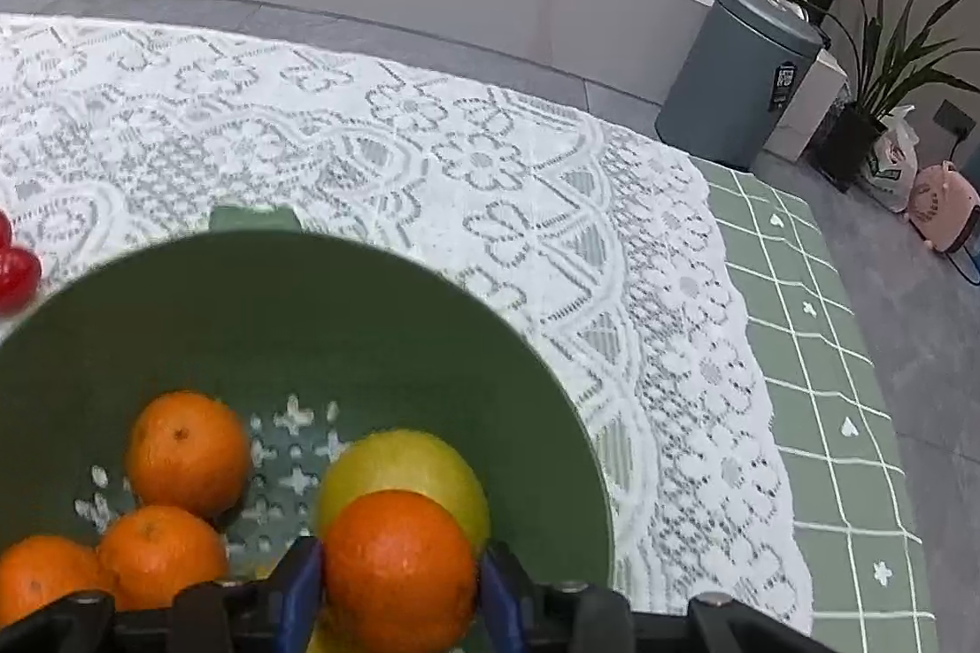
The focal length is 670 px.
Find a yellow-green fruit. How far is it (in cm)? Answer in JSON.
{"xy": [400, 458], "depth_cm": 21.0}
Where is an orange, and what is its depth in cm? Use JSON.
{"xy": [400, 566], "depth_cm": 13.0}
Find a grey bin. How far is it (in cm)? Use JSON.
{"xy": [749, 59], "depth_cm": 107.5}
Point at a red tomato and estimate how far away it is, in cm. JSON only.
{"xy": [6, 282], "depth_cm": 26.9}
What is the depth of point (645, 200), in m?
0.435
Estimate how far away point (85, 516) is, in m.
0.230
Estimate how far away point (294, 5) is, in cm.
137.0
